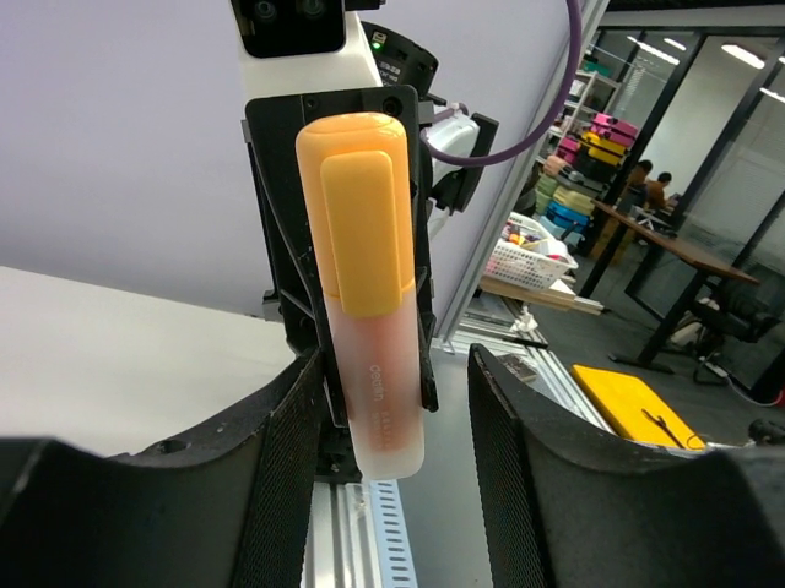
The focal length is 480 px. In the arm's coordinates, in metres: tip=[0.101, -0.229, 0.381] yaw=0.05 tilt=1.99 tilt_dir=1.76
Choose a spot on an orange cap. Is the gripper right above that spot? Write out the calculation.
Orange cap: at (352, 156)
Going straight down, the gripper lands at: (394, 355)
Error right in the picture ≈ -0.026 m
Error up in the picture ≈ -0.025 m (measured in the arm's xy plane; from this camera angle, the point appears above the landing spot)
Picture right, in the arm's axes = (cos(yaw), sin(yaw)) = (cos(0.05), sin(0.05)) = (0.999, 0.050)
Picture up, in the arm's axes = (-sin(yaw), cos(yaw)) = (-0.050, 0.999)
Move = error right × picture right + error up × picture up = -0.026 × (0.999, 0.050) + (-0.025) × (-0.050, 0.999) = (-0.025, -0.026) m
Target = tip + move = (0.101, -0.229) + (-0.025, -0.026) = (0.076, -0.255) m
Length of the move = √((-0.025)² + (-0.026)²) = 0.036 m
Lined up (within 0.02 m)? 0.036 ≥ 0.02, so no
